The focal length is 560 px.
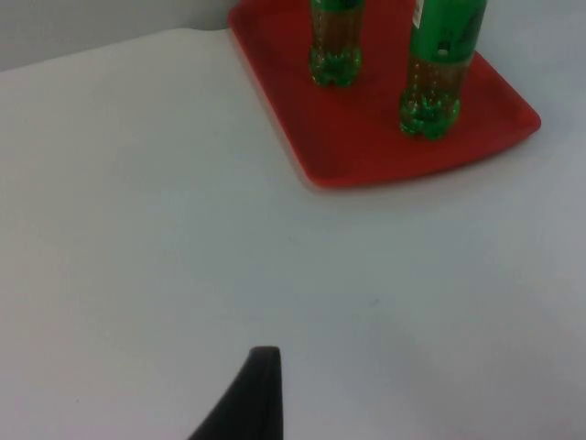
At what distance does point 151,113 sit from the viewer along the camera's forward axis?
619mm

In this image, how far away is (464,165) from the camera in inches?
22.24

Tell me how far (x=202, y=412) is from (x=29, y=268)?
0.206 metres

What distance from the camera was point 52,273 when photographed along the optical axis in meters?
0.481

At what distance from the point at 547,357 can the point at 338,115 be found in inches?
12.55

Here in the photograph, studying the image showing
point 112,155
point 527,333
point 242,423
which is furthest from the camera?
point 112,155

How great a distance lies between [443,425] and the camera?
0.396 meters

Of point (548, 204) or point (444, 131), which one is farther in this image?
point (444, 131)

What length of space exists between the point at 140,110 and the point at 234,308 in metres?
0.283

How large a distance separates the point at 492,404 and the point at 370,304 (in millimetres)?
115

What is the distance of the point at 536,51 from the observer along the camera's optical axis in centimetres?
69.1

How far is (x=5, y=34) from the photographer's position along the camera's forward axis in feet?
2.101

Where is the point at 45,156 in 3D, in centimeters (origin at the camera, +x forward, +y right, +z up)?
(57.5, -25.5, 7.5)

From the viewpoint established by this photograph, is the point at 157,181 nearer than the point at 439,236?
No

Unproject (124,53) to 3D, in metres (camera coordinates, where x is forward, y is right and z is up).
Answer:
(0.693, -0.211, 0.216)

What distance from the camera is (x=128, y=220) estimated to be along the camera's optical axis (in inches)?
20.46

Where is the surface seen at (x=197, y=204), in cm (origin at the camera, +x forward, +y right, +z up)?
(53.2, -9.4, 2.4)

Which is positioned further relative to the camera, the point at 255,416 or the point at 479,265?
the point at 479,265

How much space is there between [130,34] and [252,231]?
0.353 metres

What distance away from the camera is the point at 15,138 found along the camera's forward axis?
592mm

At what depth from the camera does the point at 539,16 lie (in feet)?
2.443

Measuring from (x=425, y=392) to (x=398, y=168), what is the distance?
22.8 centimetres

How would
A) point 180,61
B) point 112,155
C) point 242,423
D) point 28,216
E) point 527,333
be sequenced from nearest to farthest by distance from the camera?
1. point 242,423
2. point 527,333
3. point 28,216
4. point 112,155
5. point 180,61
